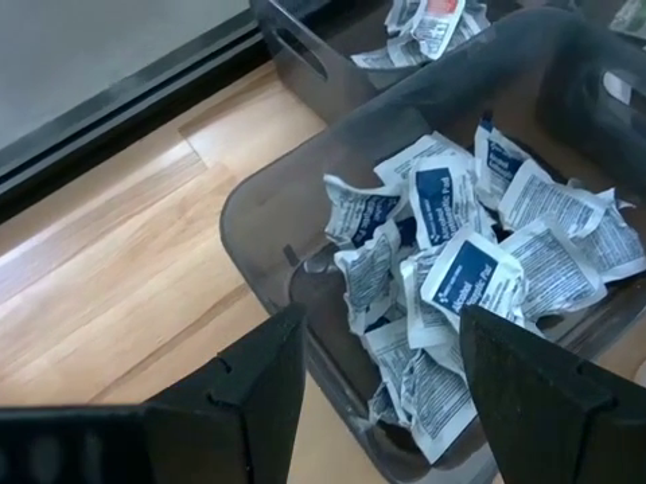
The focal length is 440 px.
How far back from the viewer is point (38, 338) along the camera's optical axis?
250mm

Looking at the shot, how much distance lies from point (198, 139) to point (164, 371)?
15.2 centimetres

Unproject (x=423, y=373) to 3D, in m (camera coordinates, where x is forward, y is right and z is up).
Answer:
(0.194, 0.045, -0.059)

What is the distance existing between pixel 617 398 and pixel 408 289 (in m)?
0.127

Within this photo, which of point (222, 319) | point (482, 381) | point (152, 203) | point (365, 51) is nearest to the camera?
point (482, 381)

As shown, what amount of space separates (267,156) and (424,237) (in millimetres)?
130

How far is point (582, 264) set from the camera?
19.9cm

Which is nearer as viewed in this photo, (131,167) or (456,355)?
(456,355)

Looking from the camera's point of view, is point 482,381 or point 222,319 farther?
point 222,319

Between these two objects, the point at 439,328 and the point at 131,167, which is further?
the point at 131,167

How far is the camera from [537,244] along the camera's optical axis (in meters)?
0.199

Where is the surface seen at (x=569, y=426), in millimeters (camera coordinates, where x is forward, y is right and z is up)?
(60, 36, -27)

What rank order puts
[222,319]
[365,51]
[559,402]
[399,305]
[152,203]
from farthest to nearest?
[365,51], [152,203], [222,319], [399,305], [559,402]

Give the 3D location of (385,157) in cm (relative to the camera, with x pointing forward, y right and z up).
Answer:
(22.5, 3.3, 4.4)

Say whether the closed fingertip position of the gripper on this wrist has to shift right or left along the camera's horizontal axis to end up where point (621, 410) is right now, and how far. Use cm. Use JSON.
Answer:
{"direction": "right", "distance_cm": 2.5}

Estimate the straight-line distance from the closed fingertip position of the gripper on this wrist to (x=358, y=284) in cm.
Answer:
9.0

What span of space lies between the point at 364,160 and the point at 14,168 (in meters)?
0.230

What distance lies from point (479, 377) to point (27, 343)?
0.255m

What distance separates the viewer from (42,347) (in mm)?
247

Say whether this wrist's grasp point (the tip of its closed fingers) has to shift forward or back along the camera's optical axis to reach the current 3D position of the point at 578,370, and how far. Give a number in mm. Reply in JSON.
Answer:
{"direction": "back", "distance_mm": 40}

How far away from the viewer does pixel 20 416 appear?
0.121 ft

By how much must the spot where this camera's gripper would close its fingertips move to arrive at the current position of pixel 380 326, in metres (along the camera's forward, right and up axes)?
(0.099, 0.012, -0.020)

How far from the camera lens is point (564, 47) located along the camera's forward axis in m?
0.212

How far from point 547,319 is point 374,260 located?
9.2cm

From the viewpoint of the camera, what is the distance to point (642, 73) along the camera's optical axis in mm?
189

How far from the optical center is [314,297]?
237mm

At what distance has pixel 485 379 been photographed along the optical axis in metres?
0.087
